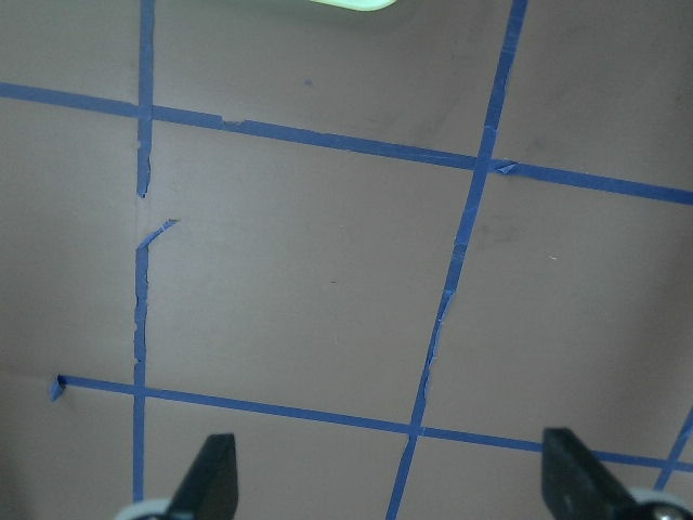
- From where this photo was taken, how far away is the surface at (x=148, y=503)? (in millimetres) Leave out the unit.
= 480
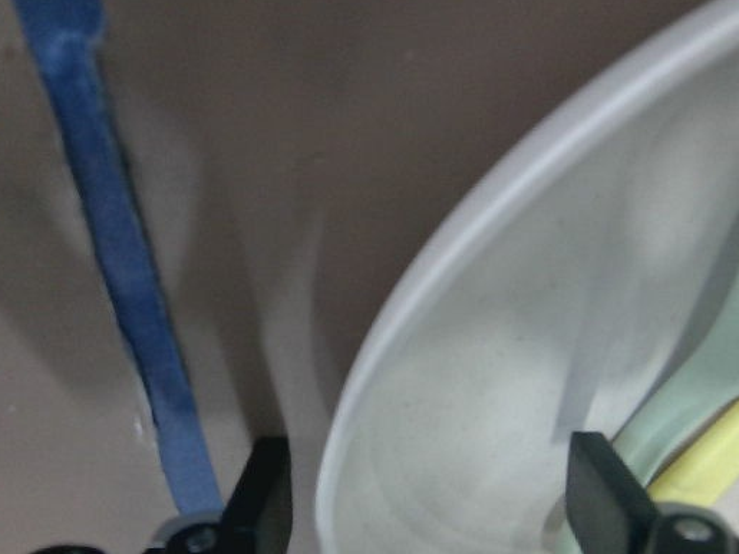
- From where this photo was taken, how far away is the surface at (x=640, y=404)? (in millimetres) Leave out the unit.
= 154
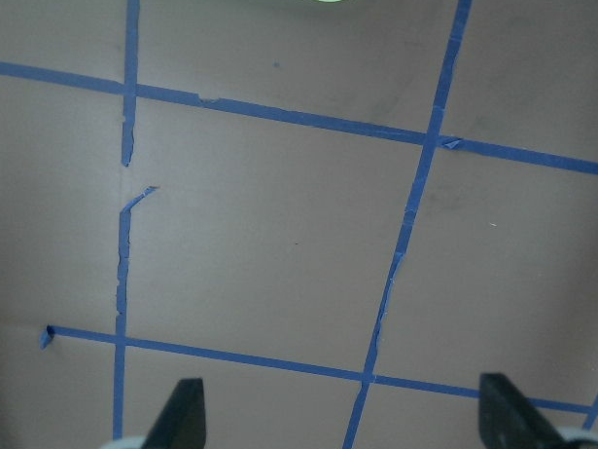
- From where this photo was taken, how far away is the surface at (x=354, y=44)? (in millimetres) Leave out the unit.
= 341
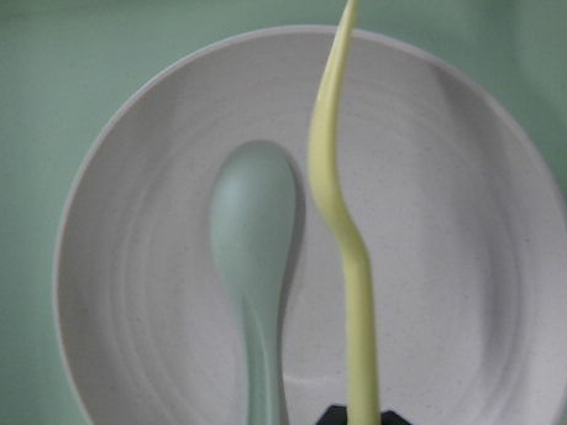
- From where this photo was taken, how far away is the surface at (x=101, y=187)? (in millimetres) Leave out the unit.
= 230
